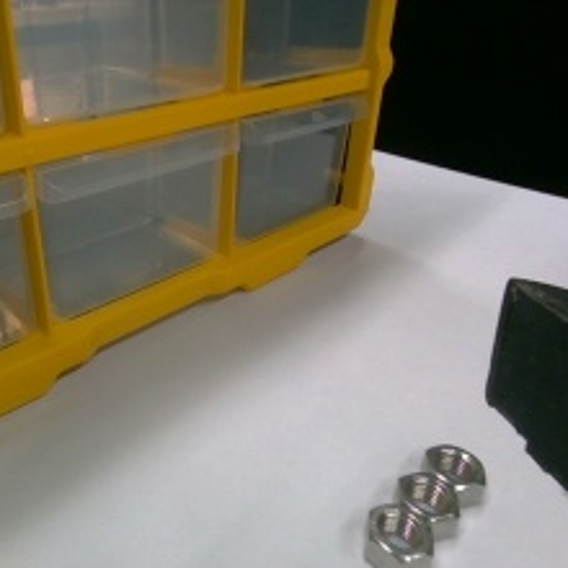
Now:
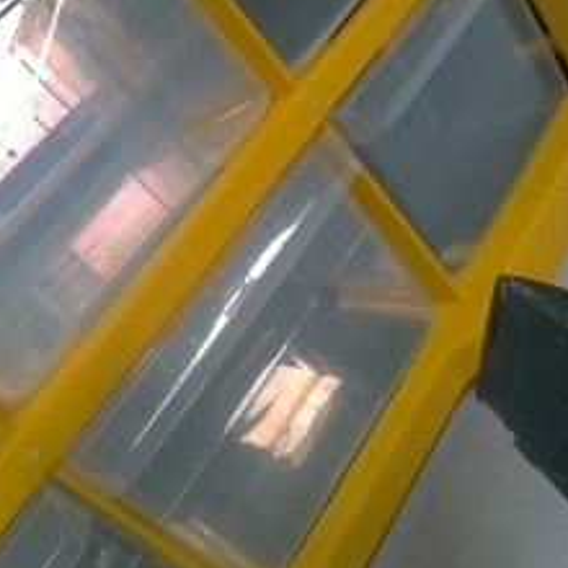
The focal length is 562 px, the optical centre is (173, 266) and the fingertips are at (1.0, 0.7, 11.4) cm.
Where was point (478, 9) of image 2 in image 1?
[326, 128]
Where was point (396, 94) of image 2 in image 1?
[273, 133]
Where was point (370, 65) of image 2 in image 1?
[272, 112]
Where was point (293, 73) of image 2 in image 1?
[241, 85]
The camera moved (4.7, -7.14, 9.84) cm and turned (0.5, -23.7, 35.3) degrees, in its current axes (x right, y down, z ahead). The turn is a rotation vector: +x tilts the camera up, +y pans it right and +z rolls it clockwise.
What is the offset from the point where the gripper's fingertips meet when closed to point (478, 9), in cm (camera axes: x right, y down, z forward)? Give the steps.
Same point in image 1: (326, 128)
Lens distortion: small
Corrected for the turn = (326, 128) rotated by (-0.5, 23.7, -35.3) degrees = (466, -44)
Parallax in y = -44 - 9 = -53 px
Pixels from centre = -44 - 266 = -310 px
Depth = (focal length * move down - pixels from centre * move ahead) / parallax = (562 * (-7.14) - (-310) * 9.84) / (-53) = (-4012.68 - (-3050.4)) / (-53) = -962.28 / (-53) = 18.2 cm
Right of the camera ≈ 10.1 cm
Down from the camera ≈ -8.4 cm
Offset = (right, down, depth) - fingertips = (10.1, -8.4, 18.2) - (1.0, 0.7, 11.4) = (9.1, -9.1, 6.8) cm
Would the fingertips close on that exact spot? no
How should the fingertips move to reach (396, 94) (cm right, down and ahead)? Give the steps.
Same point in image 1: (273, 133)
Lens distortion: small
Corrected for the turn = (273, 133) rotated by (-0.5, 23.7, -35.3) degrees = (414, 6)
Parallax in y = 6 - 94 = -88 px
Pixels from centre = 6 - 266 = -260 px
Depth = (focal length * move down - pixels from centre * move ahead) / parallax = (562 * (-7.14) - (-260) * 9.84) / (-88) = (-4012.68 - (-2558.4)) / (-88) = -1454.28 / (-88) = 16.5 cm
Right of the camera = (x - centre x) * depth / focal length = (396 - 173) * 16.5 / 562 = 6.5 cm
Down from the camera = (y - centre y) * depth / focal length = (94 - 266) * 16.5 / 562 = -5.0 cm
Offset = (right, down, depth) - fingertips = (6.5, -5.0, 16.5) - (1.0, 0.7, 11.4) = (5.5, -5.7, 5.1) cm
Would the fingertips close on that exact spot? no
